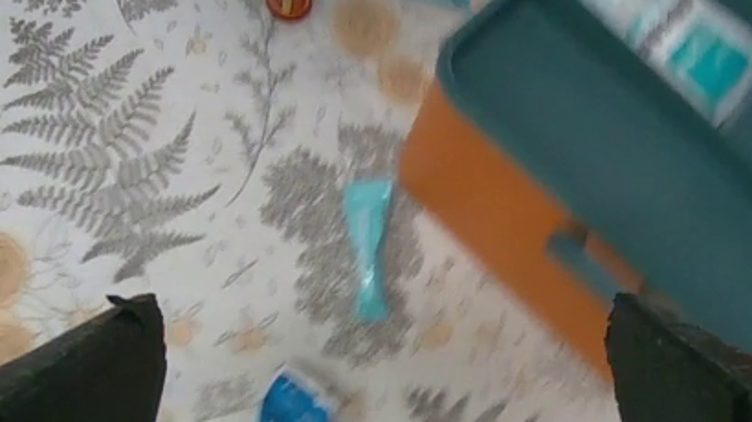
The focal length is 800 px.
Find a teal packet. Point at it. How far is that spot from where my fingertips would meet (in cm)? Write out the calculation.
Where the fingertips would meet: pixel (384, 312), depth ≈ 14.9 cm
Teal packet: pixel (367, 195), depth ≈ 42.2 cm
Forward = object depth - fingertip depth = 42.2 - 14.9 = 27.3 cm
Right of the fingertips ≈ -1.0 cm
Down from the fingertips ≈ -2.8 cm
Distance = √(forward² + right² + down²) = √(27.3² + (-1.0)² + (-2.8)²) = 27.5 cm
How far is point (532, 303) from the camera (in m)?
0.41
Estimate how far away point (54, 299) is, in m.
0.39
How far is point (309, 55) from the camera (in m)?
0.45
